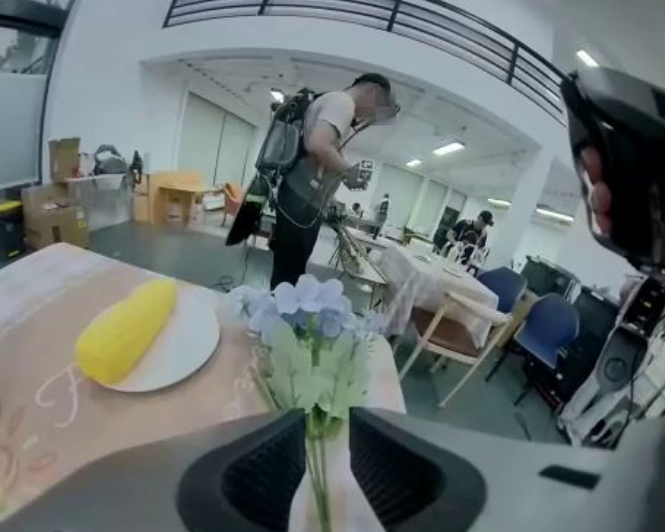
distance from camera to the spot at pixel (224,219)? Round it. 4.05 m, roughly.
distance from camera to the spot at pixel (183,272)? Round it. 1.86 m, roughly.
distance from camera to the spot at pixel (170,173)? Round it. 3.26 m, roughly.
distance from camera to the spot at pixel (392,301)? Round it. 1.28 m, roughly.
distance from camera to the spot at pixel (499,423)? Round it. 1.03 m, roughly.
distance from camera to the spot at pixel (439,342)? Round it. 1.00 m, roughly.
